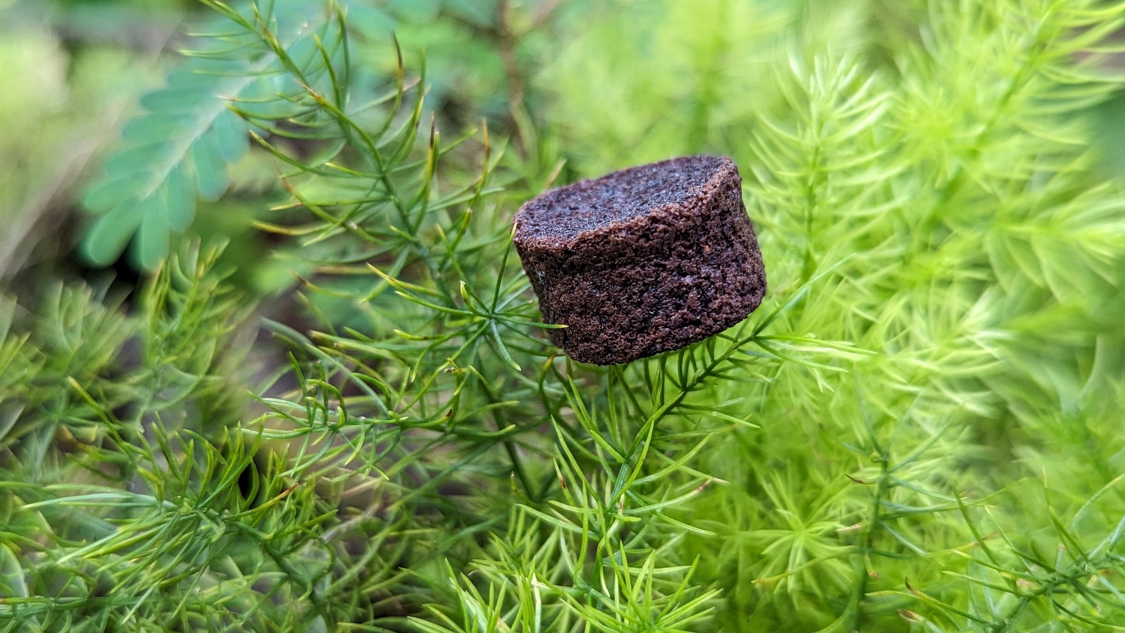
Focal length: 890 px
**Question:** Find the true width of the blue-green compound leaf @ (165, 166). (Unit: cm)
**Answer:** I'd estimate 1.6 centimeters.

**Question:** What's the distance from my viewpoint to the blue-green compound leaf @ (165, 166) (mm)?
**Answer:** It's about 128 millimeters away.

